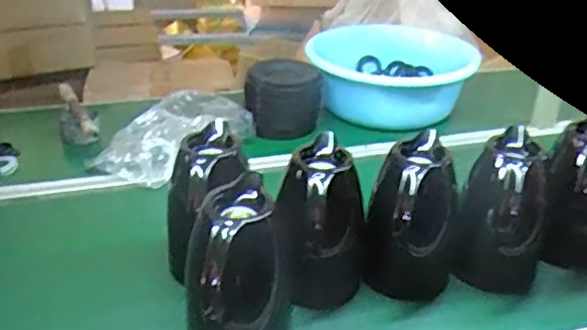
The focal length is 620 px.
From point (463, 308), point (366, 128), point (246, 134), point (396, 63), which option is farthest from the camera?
point (396, 63)

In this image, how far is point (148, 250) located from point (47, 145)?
20.01 inches

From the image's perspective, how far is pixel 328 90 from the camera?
1.281 m

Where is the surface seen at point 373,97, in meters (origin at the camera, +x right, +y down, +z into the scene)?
(0.172, -0.146, 1.332)

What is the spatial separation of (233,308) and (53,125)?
0.728 meters

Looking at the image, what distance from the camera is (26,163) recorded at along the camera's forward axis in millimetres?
1262

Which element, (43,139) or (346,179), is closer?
(346,179)

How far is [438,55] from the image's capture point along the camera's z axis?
149.3cm

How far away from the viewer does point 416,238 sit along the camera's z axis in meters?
0.837

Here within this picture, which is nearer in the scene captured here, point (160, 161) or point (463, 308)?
point (463, 308)

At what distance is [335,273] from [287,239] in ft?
0.340

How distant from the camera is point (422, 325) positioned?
2.765ft

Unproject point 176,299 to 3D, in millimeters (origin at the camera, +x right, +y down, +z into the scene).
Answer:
(-151, 173, 798)

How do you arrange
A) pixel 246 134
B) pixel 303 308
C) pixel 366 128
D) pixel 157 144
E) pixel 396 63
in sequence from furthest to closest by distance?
pixel 396 63 > pixel 366 128 > pixel 246 134 > pixel 157 144 > pixel 303 308

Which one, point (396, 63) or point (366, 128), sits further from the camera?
point (396, 63)

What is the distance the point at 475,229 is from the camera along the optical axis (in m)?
0.858

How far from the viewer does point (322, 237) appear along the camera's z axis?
75.9 cm

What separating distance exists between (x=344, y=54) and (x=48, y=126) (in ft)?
2.360

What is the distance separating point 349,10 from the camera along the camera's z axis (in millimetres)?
2130

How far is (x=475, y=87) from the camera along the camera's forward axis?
1.354 metres

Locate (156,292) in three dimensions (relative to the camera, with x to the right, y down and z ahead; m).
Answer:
(-0.178, 0.165, 0.804)

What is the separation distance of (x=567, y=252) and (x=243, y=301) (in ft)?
1.686

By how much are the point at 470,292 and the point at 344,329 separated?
0.204 metres
